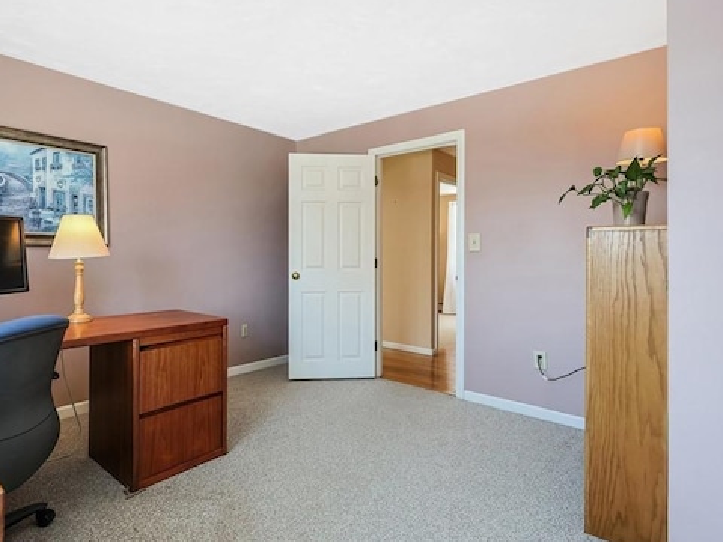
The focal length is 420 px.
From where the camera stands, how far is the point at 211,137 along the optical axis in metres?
3.40

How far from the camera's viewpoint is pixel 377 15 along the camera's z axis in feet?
6.67

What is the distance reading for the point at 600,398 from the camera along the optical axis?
1718 mm

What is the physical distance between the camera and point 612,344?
5.53ft

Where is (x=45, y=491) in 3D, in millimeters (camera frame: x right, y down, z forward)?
(-1442, 1004, 1822)

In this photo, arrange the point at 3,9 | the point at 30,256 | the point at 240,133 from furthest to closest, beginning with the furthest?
the point at 240,133 → the point at 30,256 → the point at 3,9

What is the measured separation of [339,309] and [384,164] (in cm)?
203

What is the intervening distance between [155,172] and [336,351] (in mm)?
2084

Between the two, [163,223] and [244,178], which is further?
[244,178]

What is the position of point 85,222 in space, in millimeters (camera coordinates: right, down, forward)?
(-1382, -245, 1952)

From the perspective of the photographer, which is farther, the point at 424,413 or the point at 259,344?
the point at 259,344

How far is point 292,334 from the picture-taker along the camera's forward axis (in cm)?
362

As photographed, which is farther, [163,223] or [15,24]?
[163,223]

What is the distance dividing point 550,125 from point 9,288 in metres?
3.21

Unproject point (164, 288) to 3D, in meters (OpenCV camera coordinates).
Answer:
(-1.53, 0.13, 3.10)

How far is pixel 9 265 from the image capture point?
1.76 meters

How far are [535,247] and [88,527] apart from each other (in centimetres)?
287

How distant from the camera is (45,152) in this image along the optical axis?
95.6 inches

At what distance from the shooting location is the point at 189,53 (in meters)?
2.34

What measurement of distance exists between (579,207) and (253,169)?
264 centimetres

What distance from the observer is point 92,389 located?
209cm

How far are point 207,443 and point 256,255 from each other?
2003mm

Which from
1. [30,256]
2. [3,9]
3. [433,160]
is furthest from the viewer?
[433,160]
